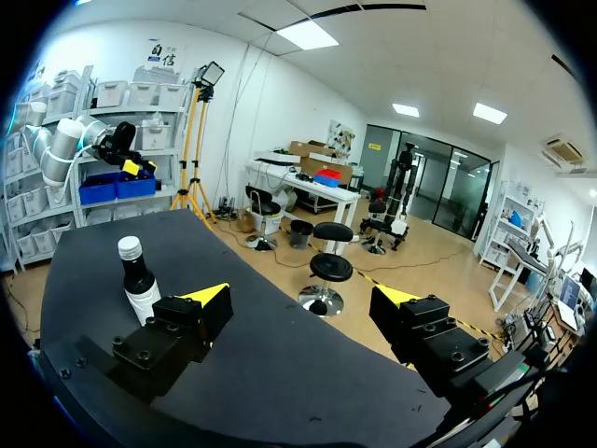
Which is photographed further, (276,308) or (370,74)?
(370,74)

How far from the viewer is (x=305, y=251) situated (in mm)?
2185

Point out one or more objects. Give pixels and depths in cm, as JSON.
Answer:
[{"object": "bottle", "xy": [140, 285], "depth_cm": 21.8}]

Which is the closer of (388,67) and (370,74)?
(388,67)

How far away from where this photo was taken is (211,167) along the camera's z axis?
7.646ft

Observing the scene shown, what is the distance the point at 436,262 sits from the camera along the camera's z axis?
7.807 ft

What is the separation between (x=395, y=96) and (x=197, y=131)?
11.475 feet

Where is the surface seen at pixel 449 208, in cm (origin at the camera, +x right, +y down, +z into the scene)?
(374.6, -30.9, 403.5)

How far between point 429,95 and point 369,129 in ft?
9.34

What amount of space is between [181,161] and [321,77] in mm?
2964

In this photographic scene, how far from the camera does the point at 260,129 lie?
2690mm

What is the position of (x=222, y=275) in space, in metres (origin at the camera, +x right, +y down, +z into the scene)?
(-0.216, 0.147, 0.481)

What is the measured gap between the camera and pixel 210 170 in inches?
91.99

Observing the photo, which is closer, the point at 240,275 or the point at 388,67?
the point at 240,275

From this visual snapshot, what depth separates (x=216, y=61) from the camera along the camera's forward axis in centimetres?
169.3

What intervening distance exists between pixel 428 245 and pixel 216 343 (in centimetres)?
360.7

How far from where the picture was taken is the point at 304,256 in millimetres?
2101

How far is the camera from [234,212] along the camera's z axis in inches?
112.03
